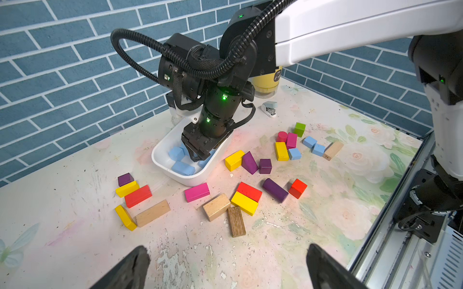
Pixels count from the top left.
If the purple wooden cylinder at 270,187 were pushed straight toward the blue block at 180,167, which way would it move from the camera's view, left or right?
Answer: Left.
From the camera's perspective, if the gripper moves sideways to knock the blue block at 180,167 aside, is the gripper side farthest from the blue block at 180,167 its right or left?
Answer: Right.
